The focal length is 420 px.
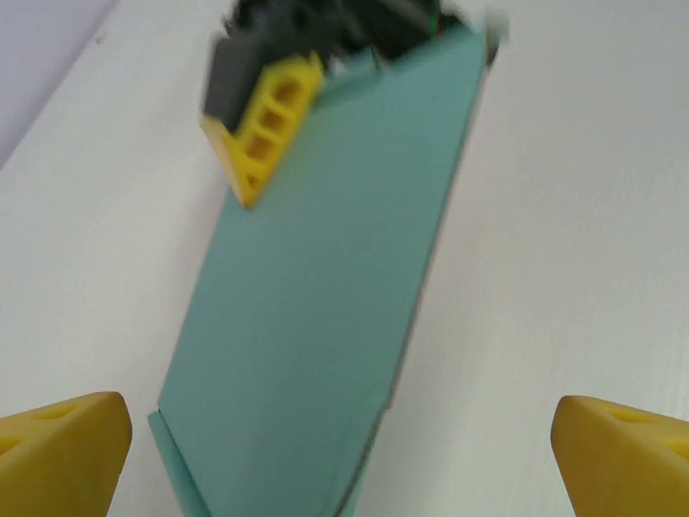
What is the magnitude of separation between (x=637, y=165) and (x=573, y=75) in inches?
3.22

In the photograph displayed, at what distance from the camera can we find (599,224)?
243 mm

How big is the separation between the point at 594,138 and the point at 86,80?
51.6 centimetres

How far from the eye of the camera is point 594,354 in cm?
21.7

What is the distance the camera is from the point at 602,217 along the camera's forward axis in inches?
9.60

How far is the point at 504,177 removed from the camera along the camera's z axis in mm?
273

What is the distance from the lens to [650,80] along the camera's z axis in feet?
0.883

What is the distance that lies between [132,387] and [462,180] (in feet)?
0.883

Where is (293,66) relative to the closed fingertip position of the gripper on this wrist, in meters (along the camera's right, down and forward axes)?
(-0.019, -0.102, 0.054)

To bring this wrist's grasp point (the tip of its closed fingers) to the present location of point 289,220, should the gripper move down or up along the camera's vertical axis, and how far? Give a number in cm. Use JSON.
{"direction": "up", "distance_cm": 4.7}

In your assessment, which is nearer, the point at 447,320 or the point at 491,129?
the point at 447,320

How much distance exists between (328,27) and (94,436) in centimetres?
14.1

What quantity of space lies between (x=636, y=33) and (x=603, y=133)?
85 mm

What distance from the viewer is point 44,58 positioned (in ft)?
1.630

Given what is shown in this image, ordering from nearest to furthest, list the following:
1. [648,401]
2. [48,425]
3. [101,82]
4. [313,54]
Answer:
[48,425] → [313,54] → [648,401] → [101,82]

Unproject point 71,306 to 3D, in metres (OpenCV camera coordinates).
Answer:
(-0.221, 0.039, 0.343)

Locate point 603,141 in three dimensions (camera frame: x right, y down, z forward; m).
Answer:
(0.164, -0.073, 0.262)

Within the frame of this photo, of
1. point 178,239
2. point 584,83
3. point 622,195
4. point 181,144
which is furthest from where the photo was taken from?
point 181,144

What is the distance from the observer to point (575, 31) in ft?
0.994

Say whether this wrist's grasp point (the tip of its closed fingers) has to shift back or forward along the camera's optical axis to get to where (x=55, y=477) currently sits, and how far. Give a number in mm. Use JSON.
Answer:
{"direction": "back", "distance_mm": 22}

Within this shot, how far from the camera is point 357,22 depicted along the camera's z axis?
152mm

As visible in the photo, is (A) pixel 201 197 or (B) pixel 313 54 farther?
(A) pixel 201 197

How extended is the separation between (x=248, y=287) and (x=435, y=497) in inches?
5.97

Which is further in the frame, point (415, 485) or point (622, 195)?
point (622, 195)

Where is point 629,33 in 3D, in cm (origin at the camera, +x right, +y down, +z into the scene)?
(19.8, -15.4, 28.8)

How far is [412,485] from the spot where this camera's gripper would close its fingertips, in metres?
0.156

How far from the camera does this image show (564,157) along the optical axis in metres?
0.266
